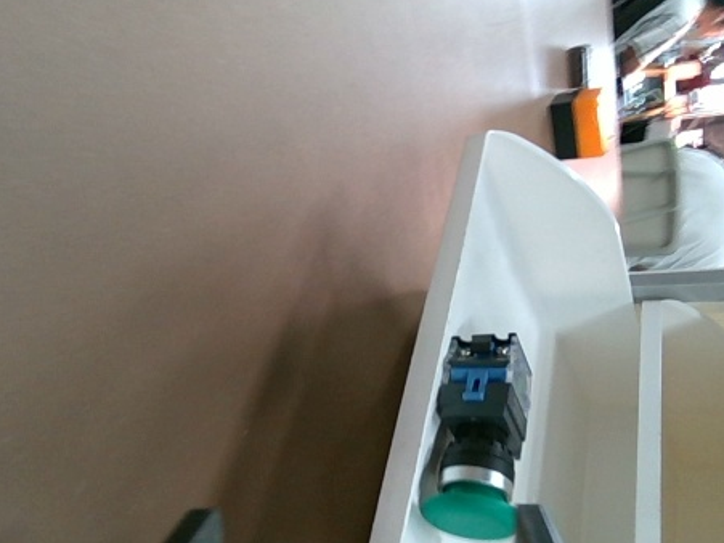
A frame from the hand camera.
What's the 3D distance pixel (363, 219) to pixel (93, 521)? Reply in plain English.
Roughly 8.4 inches in a straight line.
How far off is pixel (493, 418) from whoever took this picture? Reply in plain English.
Estimated at 9.1 inches.
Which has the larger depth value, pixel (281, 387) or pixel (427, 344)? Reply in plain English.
Pixel (281, 387) lies farther out.
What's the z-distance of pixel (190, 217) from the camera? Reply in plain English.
It's 9.6 inches away.
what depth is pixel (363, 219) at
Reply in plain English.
Somewhere near 14.3 inches.
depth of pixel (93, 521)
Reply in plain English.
The camera is 7.9 inches from pixel (93, 521).
